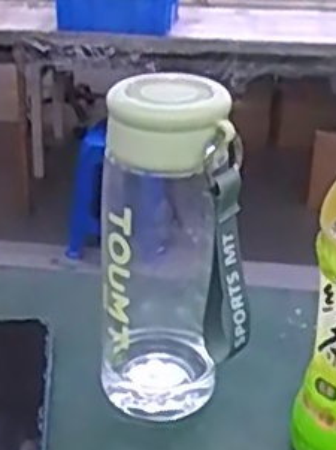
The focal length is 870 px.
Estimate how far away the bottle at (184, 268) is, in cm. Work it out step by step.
Opposite edges: (175, 72), (175, 420)
True span ≈ 21.2 cm
Span in the image = 420 − 72 = 348 px
Depth = focal length × true span / span in the image = 870 × 21.2 / 348 = 53.0 cm
